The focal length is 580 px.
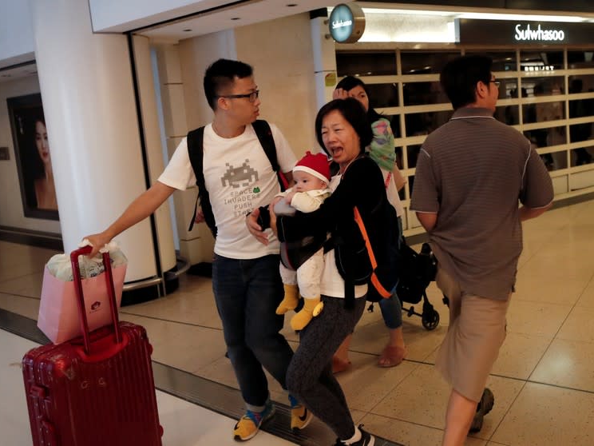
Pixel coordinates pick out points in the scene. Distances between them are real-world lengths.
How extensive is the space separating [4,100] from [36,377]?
832cm

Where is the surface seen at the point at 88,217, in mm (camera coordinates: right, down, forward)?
(-1798, -45, 5024)

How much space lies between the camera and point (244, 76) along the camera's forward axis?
2478 millimetres

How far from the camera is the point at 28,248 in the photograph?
8.46 metres

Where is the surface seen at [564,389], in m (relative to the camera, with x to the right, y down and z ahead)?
(1.36, 0.85, 2.96)

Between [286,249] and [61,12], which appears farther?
[61,12]

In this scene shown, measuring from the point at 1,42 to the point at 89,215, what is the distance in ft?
8.69

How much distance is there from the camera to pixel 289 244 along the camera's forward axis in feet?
7.13

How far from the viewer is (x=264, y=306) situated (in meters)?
2.51

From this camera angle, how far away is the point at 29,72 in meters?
7.72

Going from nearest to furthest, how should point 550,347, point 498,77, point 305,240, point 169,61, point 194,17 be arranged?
point 305,240 < point 550,347 < point 194,17 < point 169,61 < point 498,77

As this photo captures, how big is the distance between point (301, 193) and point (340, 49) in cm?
465

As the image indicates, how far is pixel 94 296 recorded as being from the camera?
89.3 inches

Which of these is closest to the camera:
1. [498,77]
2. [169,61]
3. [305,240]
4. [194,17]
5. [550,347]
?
[305,240]

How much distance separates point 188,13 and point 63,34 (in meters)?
1.21

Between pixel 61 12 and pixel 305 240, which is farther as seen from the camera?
pixel 61 12

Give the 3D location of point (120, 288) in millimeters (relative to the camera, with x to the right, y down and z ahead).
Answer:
(-726, 267, 2394)

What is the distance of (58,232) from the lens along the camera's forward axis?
29.1ft

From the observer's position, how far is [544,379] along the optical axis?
309 centimetres

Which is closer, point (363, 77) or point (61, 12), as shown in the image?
point (61, 12)

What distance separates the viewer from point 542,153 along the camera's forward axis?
8.86 meters

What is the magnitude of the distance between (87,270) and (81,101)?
10.0ft

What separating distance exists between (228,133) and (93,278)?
0.82m
